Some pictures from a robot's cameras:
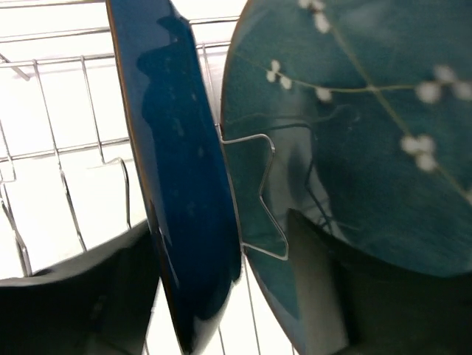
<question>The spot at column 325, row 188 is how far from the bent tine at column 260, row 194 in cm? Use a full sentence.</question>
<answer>The vector from the bent tine at column 260, row 194 to the spot at column 325, row 188 has a length of 5.3 centimetres.</answer>
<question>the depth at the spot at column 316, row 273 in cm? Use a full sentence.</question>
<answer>In camera coordinates, the spot at column 316, row 273 has a depth of 9.7 centimetres.</answer>
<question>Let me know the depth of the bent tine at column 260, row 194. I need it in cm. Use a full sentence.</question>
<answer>The depth of the bent tine at column 260, row 194 is 19.7 centimetres.</answer>
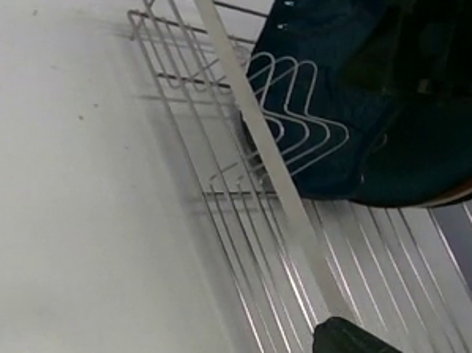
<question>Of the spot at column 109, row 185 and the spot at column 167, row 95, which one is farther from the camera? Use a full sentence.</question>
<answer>Of the spot at column 167, row 95 and the spot at column 109, row 185, the one farther from the camera is the spot at column 167, row 95.</answer>
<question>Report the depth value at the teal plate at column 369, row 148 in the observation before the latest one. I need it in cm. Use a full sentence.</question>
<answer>The camera sees the teal plate at column 369, row 148 in the observation before the latest one at a depth of 12.4 centimetres.</answer>
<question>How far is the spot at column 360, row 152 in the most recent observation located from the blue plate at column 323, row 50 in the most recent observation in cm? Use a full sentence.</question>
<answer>The distance separating the spot at column 360, row 152 in the most recent observation and the blue plate at column 323, row 50 in the most recent observation is roughly 8.7 centimetres.</answer>
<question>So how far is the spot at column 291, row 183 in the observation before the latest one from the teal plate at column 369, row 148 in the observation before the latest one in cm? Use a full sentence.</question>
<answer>The segment joining the spot at column 291, row 183 in the observation before the latest one and the teal plate at column 369, row 148 in the observation before the latest one has a length of 5.7 centimetres.</answer>
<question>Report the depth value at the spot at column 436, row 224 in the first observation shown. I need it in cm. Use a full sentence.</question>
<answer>The estimated depth of the spot at column 436, row 224 in the first observation shown from the camera is 10.3 centimetres.</answer>
